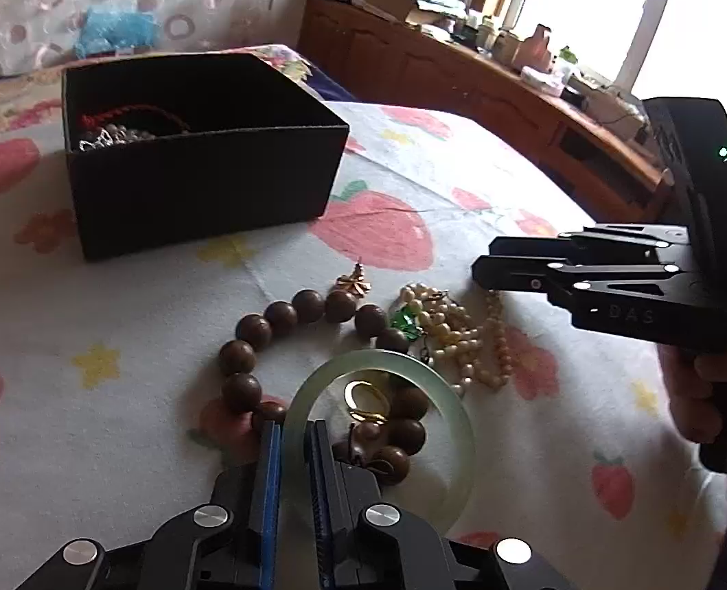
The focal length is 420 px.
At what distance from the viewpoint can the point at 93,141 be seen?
8.00 inches

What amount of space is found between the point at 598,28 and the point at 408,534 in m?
2.08

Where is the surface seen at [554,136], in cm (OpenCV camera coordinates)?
(62.8, -51.3, 119.9)

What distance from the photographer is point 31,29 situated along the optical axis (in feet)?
3.71

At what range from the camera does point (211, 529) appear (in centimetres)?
6.6

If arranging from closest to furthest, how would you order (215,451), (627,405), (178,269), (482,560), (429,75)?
(482,560), (215,451), (178,269), (627,405), (429,75)

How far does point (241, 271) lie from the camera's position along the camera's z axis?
184mm

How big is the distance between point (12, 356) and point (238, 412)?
0.301ft

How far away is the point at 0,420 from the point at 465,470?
0.17 m

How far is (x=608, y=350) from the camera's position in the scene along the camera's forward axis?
9.49 inches

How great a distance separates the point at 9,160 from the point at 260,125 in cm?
17.1

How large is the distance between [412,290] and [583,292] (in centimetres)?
8.2

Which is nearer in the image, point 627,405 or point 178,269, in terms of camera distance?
point 178,269

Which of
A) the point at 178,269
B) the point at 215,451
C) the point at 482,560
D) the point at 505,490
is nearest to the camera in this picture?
the point at 482,560

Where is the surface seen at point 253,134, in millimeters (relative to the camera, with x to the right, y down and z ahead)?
(-44, -68, 165)

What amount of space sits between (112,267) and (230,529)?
0.14m

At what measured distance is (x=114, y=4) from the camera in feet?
4.37

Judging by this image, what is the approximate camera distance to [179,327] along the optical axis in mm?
153

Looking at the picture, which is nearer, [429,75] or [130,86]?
[130,86]

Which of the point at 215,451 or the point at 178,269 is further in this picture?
the point at 178,269

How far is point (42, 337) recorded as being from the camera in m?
0.13

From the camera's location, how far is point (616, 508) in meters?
0.16

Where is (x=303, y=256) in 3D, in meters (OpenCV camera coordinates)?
(-0.029, -0.019, 0.204)
